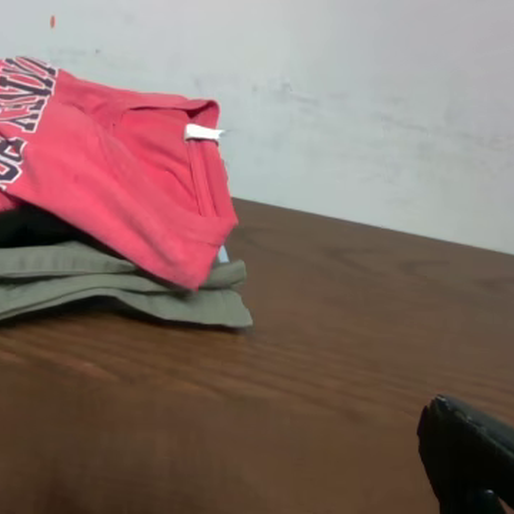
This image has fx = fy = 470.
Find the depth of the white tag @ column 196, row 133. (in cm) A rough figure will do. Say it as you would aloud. thirty-six centimetres
